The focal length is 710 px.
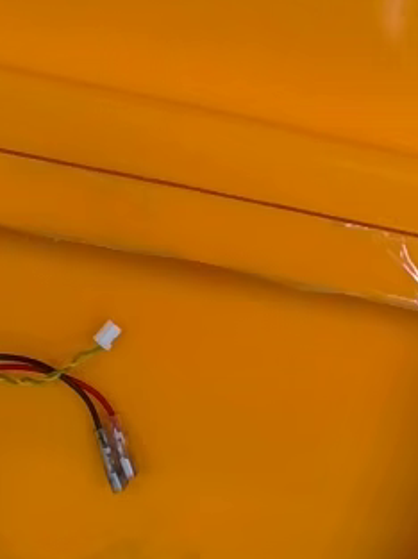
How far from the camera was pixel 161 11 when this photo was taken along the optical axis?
21.1 centimetres

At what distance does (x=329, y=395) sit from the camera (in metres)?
0.238

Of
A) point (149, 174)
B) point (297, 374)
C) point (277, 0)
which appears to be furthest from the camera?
point (297, 374)

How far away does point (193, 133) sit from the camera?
156mm

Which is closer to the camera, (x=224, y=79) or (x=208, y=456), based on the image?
(x=224, y=79)

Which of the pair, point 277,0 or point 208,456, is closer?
point 277,0

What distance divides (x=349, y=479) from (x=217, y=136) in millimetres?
142

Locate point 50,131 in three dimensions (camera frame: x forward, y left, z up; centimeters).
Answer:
(15.2, 3.4, 3.1)

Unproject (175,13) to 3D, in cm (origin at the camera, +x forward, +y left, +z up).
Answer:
(21.2, 1.0, 7.6)

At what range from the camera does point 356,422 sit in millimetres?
241

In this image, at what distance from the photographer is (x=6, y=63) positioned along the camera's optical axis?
21.0 centimetres

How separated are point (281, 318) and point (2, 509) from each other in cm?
11.6

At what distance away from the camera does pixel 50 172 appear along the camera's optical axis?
0.503ft

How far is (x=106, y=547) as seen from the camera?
241mm

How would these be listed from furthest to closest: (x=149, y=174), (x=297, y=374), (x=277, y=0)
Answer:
(x=297, y=374) > (x=277, y=0) > (x=149, y=174)

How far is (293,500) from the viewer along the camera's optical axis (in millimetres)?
245

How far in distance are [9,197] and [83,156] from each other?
0.060 ft

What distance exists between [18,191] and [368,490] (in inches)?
6.46

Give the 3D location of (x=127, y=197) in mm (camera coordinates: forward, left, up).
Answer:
(156, 18, 18)

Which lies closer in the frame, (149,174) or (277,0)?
(149,174)

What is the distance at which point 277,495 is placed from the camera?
0.798 ft

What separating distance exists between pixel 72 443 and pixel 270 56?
137 millimetres
